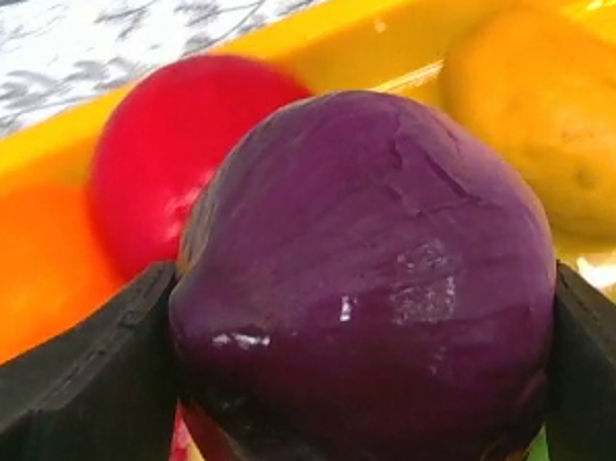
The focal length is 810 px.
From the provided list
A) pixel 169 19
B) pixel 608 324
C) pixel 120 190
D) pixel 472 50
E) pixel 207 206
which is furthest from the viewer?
pixel 169 19

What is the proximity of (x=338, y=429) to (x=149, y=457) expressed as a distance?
0.028 metres

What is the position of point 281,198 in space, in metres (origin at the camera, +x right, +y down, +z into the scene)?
(-0.004, -0.005, 0.119)

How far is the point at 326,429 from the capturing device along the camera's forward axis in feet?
0.373

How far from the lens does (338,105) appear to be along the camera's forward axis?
0.423ft

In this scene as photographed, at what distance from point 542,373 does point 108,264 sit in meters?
0.160

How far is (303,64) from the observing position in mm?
264

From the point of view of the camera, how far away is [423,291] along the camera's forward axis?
0.111m

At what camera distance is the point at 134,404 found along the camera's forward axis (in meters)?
0.112

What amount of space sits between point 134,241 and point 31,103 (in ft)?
0.469

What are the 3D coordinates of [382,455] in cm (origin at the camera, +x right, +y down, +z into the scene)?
(1.1, 3.1, 11.5)

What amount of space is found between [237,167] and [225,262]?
0.060 feet

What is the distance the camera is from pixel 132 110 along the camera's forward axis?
22.5 cm

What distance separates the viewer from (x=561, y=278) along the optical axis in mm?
132

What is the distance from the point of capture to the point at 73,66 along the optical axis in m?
0.333

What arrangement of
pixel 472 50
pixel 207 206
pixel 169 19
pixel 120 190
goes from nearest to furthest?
1. pixel 207 206
2. pixel 120 190
3. pixel 472 50
4. pixel 169 19

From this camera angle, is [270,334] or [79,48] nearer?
[270,334]

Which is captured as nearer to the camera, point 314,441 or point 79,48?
point 314,441

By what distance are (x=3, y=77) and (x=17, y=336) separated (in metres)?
0.139

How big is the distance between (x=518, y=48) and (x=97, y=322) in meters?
0.171

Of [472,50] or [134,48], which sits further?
[134,48]

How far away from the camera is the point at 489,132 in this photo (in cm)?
24.2

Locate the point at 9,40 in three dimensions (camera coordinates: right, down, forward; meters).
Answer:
(-0.123, -0.079, 0.340)
